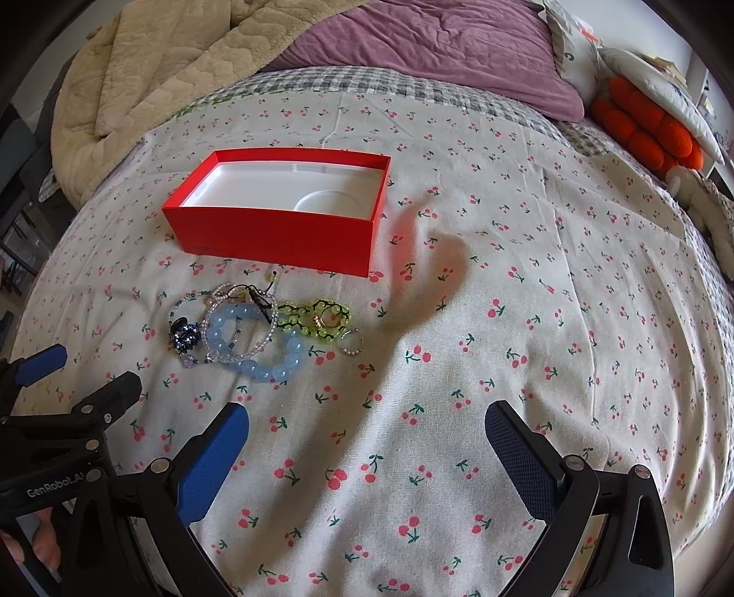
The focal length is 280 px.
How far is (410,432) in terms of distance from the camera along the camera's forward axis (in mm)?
157

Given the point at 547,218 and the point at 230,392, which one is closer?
the point at 230,392

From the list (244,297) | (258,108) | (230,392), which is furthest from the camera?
(258,108)

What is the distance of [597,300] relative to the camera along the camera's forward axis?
0.21 m

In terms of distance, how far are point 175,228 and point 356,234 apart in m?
0.16

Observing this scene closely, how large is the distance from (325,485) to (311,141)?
0.34 meters

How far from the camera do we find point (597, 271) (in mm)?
233

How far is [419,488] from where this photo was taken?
14.3 cm

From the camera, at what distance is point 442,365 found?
6.94 inches

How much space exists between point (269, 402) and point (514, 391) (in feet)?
0.54

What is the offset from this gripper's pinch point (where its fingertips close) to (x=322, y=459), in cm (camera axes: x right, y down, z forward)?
(-2.8, 4.3, 1.9)

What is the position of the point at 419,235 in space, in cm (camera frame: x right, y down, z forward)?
(4.3, -7.5, 23.1)

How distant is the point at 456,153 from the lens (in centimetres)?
28.3

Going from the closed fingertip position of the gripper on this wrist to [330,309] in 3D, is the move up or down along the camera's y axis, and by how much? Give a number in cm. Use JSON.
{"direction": "up", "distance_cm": 4.6}

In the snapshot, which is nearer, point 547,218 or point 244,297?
point 244,297

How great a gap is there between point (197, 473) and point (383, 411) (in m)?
0.11

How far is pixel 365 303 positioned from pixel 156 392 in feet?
0.56

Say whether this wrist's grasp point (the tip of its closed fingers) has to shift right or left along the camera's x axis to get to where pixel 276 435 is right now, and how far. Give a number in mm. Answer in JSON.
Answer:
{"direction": "left", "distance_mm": 57}

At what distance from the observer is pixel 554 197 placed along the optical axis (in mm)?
276

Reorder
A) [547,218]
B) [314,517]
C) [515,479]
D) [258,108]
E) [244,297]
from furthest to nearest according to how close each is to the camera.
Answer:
[258,108], [547,218], [244,297], [314,517], [515,479]

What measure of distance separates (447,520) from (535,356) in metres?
0.13

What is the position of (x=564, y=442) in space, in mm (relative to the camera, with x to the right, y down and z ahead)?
(135, 82, 148)

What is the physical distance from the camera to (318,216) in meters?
0.17

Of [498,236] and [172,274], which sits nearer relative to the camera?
[172,274]

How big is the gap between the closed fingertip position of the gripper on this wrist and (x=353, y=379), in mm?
51

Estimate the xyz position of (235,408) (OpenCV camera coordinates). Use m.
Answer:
(-0.052, 0.033, 0.097)

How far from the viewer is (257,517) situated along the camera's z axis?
0.13 meters
